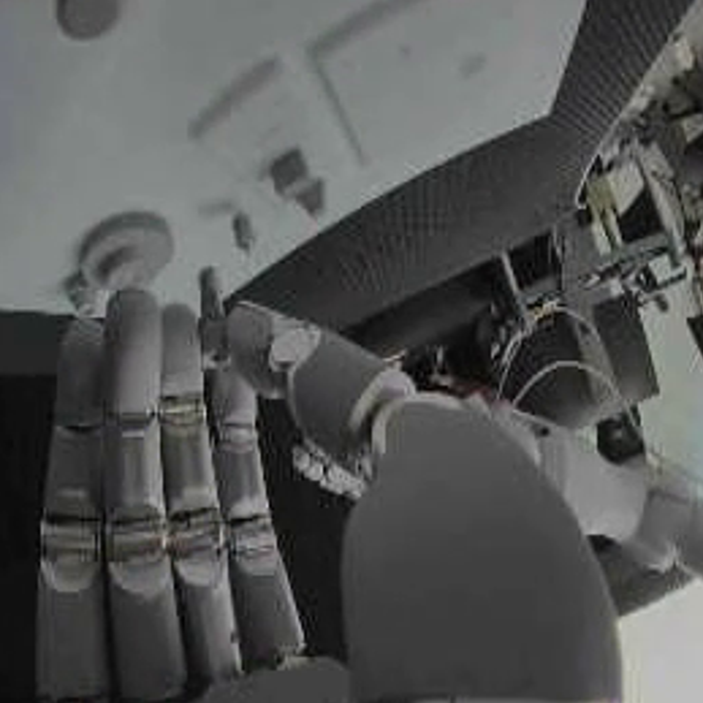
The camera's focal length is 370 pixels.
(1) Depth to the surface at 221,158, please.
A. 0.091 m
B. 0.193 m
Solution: B
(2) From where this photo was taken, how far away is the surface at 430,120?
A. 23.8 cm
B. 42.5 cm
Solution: A
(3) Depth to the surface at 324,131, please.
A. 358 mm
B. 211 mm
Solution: B
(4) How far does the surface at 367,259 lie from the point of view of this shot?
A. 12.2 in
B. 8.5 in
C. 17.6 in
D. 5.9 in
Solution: C
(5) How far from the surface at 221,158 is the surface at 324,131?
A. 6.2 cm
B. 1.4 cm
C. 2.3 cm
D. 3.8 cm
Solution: A
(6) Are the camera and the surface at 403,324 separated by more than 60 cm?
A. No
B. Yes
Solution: B
